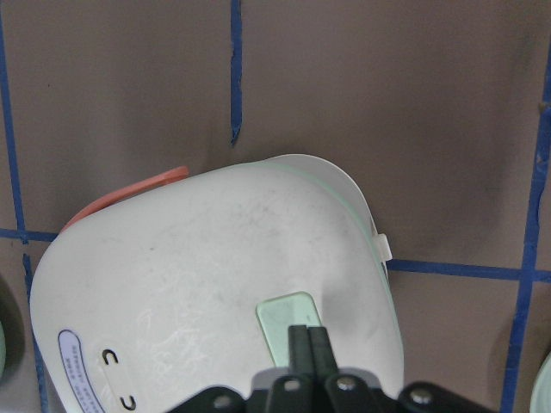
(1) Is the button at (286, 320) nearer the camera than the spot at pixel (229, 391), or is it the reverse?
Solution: spot at pixel (229, 391)
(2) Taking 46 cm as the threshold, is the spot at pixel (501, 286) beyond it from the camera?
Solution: nope
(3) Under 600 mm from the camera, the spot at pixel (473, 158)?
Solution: yep
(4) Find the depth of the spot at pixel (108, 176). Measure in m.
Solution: 0.388
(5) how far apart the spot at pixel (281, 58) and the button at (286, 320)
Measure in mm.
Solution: 232
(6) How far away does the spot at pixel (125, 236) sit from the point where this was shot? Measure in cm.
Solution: 18.6
